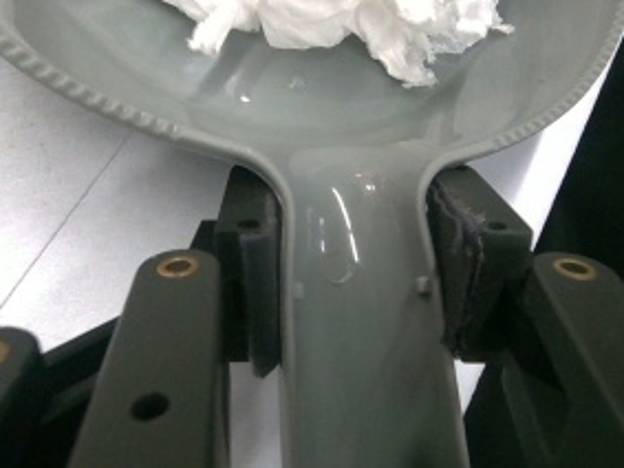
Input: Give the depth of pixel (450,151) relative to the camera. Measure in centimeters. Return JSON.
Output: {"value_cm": 10.0}
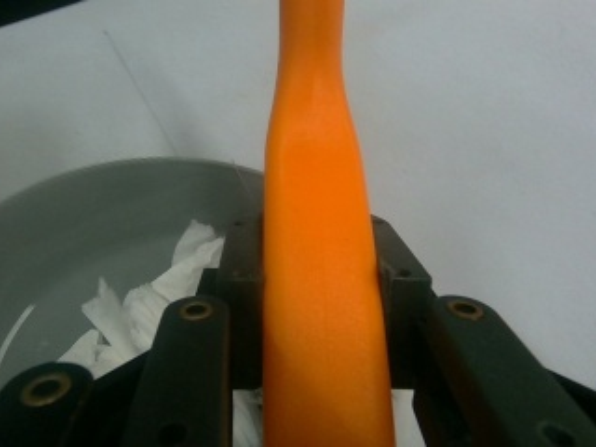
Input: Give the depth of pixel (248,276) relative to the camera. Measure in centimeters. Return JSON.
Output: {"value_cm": 7.8}
